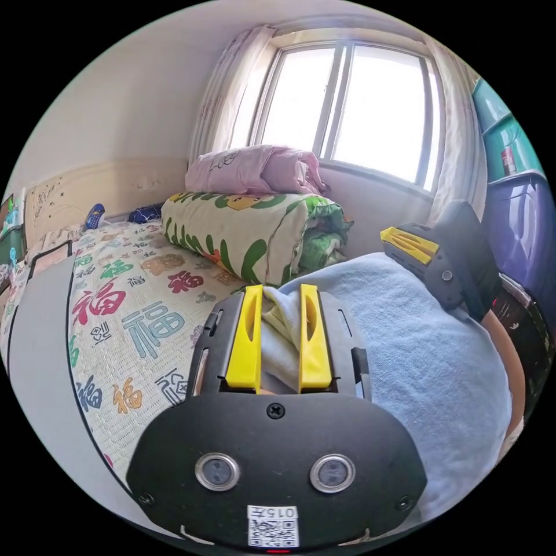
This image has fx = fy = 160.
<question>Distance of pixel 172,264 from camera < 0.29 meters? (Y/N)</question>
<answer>N</answer>
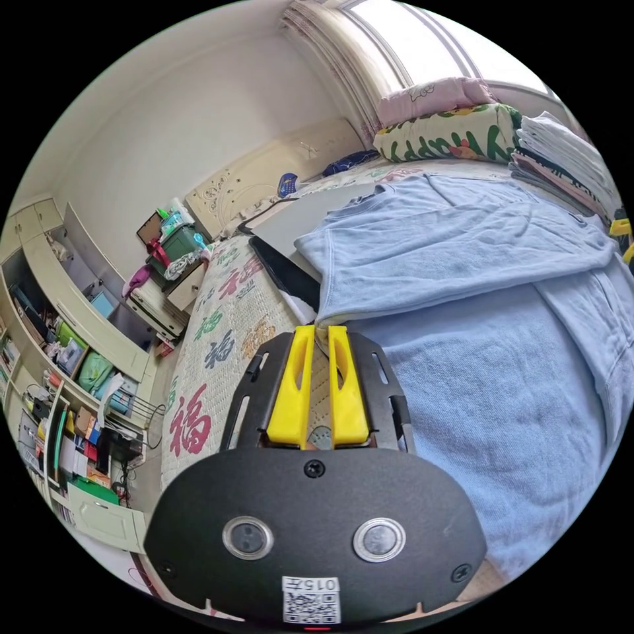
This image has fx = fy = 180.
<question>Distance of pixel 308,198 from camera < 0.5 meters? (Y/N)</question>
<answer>N</answer>
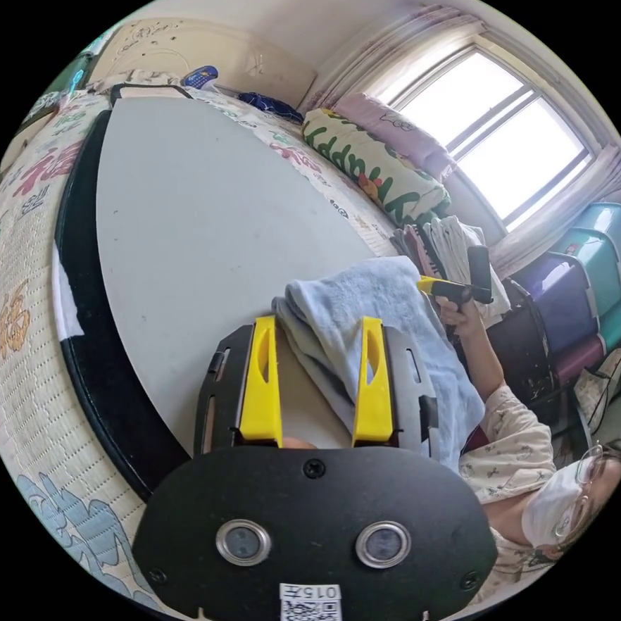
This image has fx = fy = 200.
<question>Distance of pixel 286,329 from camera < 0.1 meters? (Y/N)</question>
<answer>N</answer>
